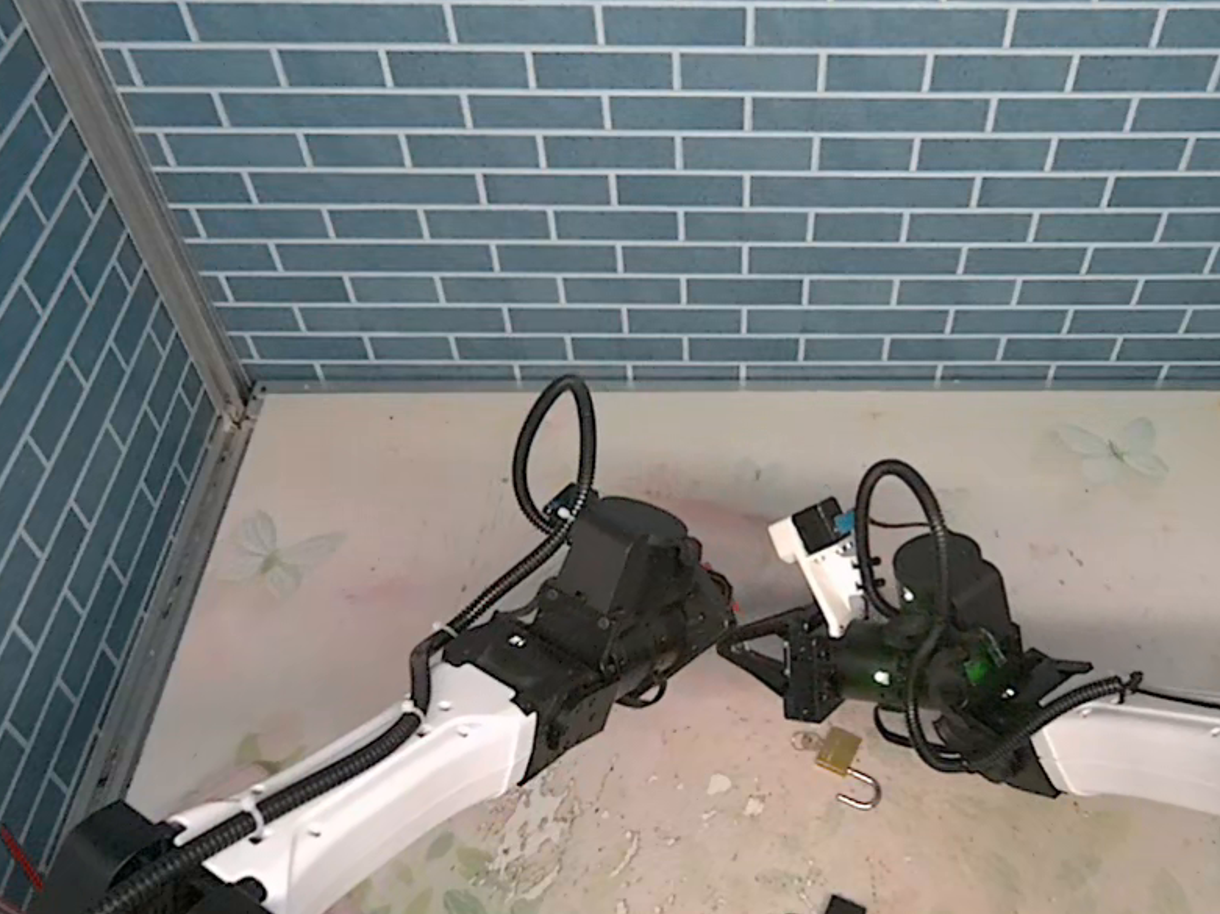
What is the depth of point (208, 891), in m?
0.436
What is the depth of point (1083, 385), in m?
1.257
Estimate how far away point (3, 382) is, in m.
0.885
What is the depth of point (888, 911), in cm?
87.8
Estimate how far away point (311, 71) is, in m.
0.990
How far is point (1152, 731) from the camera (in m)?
0.605
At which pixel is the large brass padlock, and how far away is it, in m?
(838, 750), 0.961 m
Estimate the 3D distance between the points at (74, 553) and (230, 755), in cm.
22.3
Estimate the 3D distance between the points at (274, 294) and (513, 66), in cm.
38.1
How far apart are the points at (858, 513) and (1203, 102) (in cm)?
53.6
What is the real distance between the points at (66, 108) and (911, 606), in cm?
82.7
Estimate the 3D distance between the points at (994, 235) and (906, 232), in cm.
8.5
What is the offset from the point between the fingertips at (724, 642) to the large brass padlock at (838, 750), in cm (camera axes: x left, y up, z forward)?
-9.4, -10.2, 9.1
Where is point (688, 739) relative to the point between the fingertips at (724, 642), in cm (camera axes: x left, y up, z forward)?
3.2, -9.6, 10.7
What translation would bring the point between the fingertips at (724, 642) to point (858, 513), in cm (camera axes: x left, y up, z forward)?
-9.2, 10.0, -9.0
